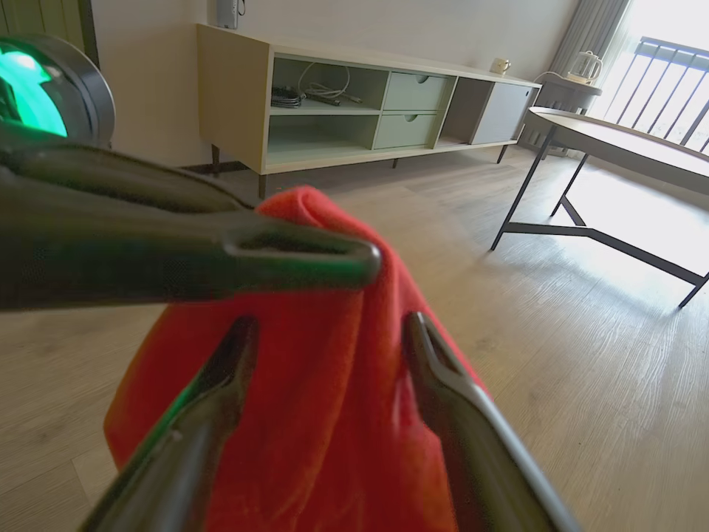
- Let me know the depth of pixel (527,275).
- 1.29 m
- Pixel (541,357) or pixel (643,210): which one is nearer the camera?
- pixel (541,357)
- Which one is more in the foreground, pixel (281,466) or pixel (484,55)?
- pixel (281,466)
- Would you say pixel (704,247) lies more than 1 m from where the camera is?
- yes
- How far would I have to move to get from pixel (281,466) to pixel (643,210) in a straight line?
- 2.76 m
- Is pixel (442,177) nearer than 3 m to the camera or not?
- yes
